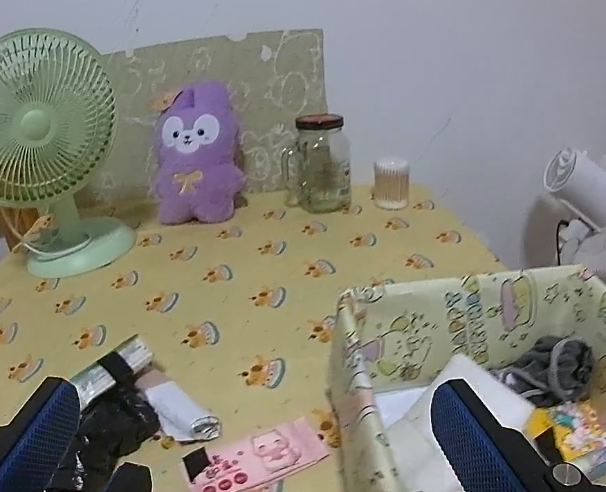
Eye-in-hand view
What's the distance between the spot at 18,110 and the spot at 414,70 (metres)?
about 0.625 m
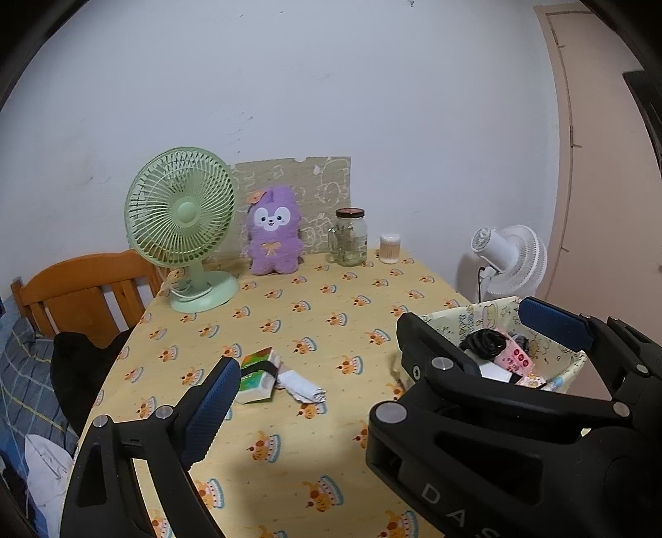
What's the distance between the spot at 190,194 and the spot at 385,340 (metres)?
about 0.411 m
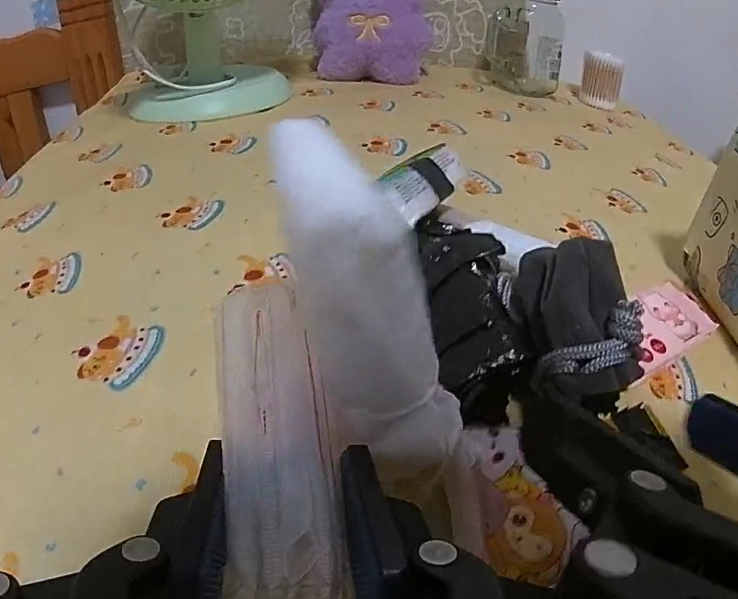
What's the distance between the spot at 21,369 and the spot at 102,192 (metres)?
about 0.170 m
